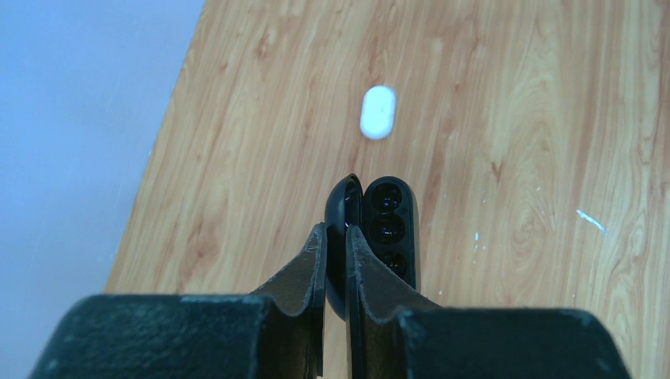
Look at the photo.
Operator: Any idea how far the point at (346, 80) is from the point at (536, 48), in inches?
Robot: 8.9
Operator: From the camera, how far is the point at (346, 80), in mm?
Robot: 456
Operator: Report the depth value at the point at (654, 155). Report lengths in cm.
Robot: 32.4
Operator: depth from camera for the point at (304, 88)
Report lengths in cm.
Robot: 47.4
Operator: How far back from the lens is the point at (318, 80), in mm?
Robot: 471
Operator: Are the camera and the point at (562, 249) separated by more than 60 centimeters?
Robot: no
